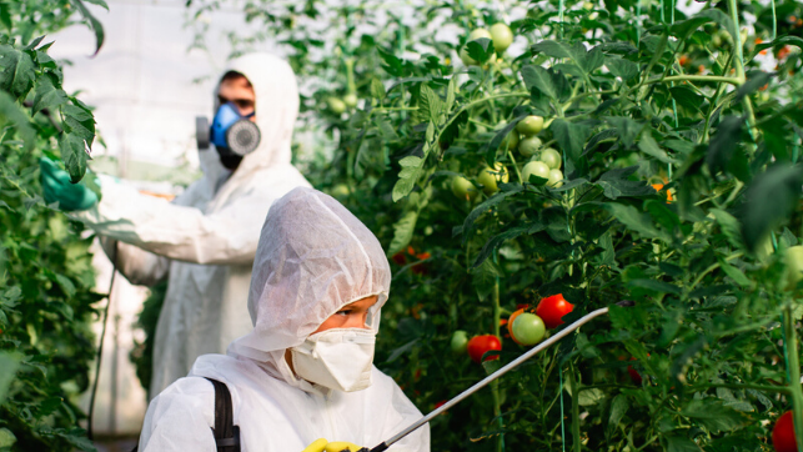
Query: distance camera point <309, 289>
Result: 1.53 m.
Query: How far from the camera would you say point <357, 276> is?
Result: 1.56 m.
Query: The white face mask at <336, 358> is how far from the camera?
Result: 1.54 m.
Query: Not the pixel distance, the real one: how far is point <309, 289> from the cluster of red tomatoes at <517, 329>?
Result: 0.31 m.
